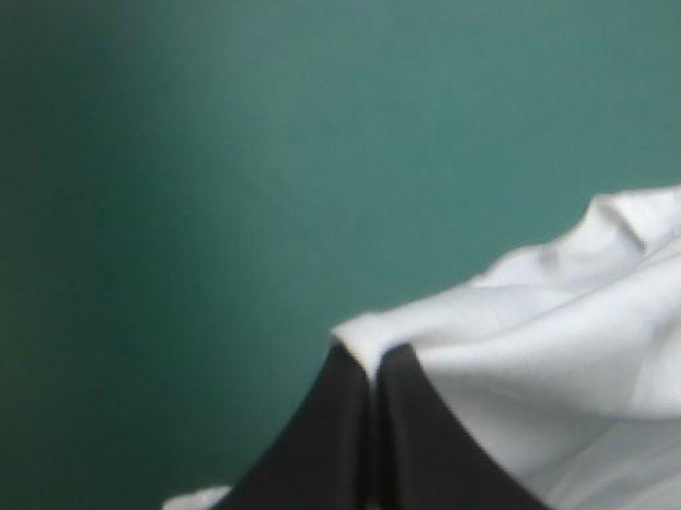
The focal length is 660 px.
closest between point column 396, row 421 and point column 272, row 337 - point column 396, row 421
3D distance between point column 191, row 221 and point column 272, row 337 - 105 mm
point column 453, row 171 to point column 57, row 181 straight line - 279 mm
